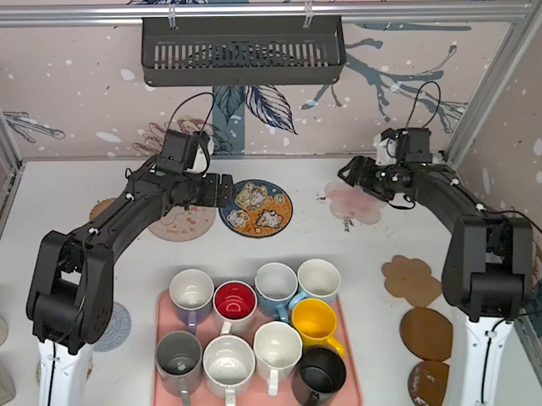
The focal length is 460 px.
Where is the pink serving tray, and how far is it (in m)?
(297, 366), 0.780 m
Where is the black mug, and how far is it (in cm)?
(320, 372), 85.7 cm
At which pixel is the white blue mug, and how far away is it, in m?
(319, 279), 0.926 m
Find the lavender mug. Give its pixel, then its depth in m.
(191, 291), 0.947 m
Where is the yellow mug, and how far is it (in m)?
(314, 320), 0.903 m
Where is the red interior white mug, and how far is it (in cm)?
(234, 303), 93.8 cm
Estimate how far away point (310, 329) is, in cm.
90.0
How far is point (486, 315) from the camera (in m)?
0.627
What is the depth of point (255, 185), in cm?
117.4
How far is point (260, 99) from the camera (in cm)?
115.6
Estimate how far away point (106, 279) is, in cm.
56.0
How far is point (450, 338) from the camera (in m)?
0.660
